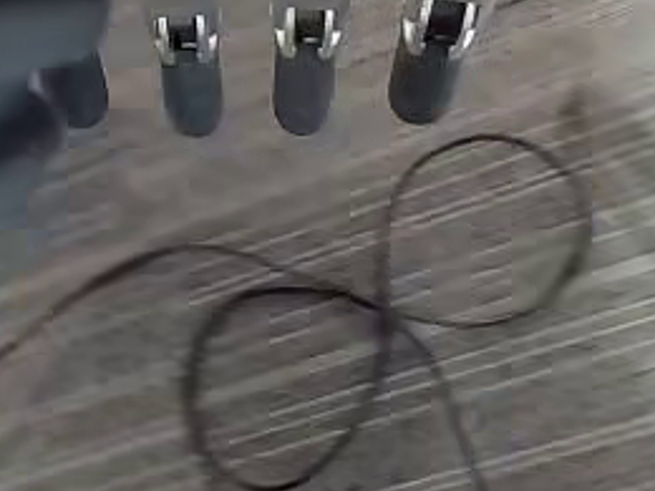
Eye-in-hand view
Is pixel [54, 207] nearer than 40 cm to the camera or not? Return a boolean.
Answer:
False
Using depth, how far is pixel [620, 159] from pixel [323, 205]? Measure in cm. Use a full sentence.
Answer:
In the real scene, pixel [620, 159] and pixel [323, 205] are separated by 20.4 cm, point to point.
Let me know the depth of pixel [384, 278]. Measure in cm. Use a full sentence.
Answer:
The photo places pixel [384, 278] at a depth of 58.3 cm.
